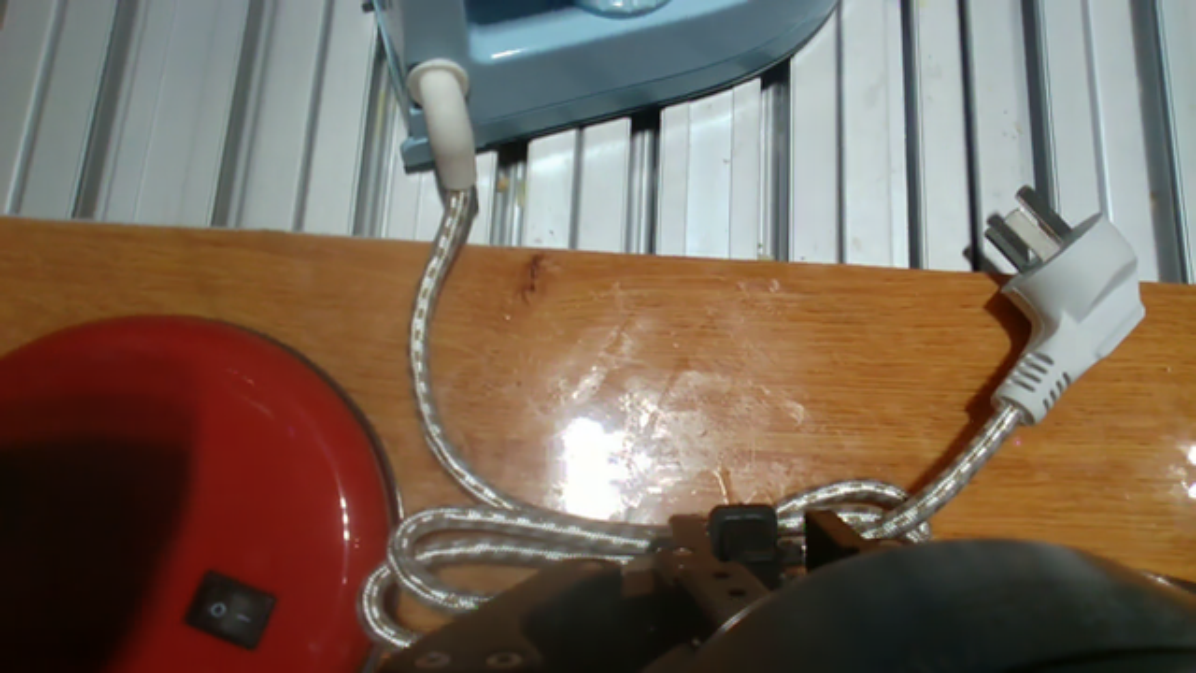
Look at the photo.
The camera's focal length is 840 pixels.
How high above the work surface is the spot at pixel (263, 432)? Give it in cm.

~2.5cm.

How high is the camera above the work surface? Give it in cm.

~26.2cm.

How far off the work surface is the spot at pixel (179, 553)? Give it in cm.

~2.5cm.

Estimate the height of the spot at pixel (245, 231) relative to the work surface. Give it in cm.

~0.0cm.

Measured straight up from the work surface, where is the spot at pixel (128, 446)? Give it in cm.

~2.6cm.

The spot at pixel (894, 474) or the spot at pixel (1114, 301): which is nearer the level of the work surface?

The spot at pixel (894, 474).

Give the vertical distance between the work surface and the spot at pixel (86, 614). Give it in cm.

~2.5cm.

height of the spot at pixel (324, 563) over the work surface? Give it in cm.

~2.4cm.

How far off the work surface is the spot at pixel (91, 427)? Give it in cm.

~2.7cm.

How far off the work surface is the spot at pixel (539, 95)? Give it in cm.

~2.5cm.

